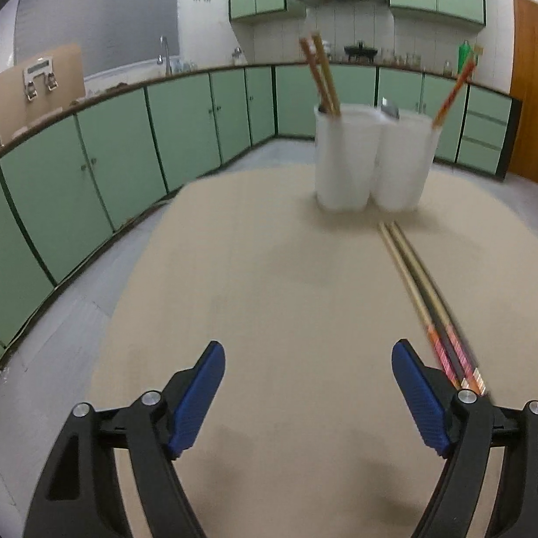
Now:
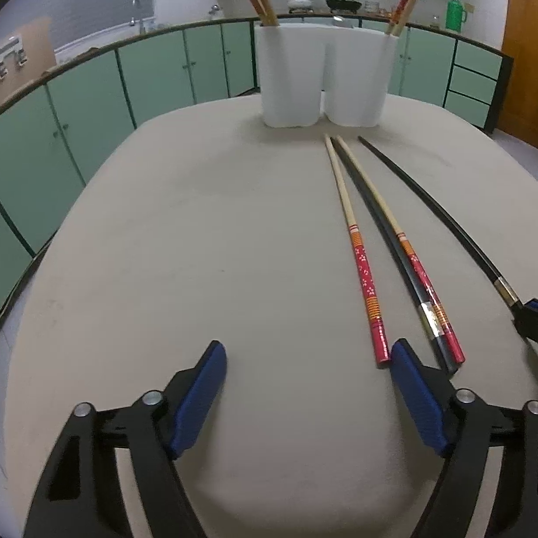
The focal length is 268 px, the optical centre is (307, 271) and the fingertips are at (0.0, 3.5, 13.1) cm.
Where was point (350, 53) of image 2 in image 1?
[401, 147]
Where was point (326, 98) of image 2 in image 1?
[374, 185]
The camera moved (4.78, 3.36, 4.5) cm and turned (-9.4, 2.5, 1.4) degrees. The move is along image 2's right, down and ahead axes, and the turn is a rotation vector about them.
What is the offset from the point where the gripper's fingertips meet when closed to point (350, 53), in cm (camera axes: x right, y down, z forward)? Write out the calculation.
Match in image 1: (401, 147)
Lens distortion: significant, but it mostly cancels in the depth
Without the rotation = (401, 147) rotated by (9.4, -2.5, -1.4) degrees = (393, 89)
Disparity in x = 393 - 350 = 43 px
Pixels from centre = 393 - 307 = 86 px
Depth = (focal length · move right - pixels from centre · move ahead) / disparity = (268 · 4.78 - 86 · 4.5) / 43 = (1281.04 - 387) / 43 = 894.04 / 43 = 20.8 cm
Right of the camera ≈ 4.5 cm
Down from the camera ≈ -22.8 cm
Offset = (right, down, depth) - fingertips = (4.5, -22.8, 20.8) - (0.0, 3.5, 13.1) = (4.5, -26.3, 7.7) cm
Is that point where the fingertips would close? no
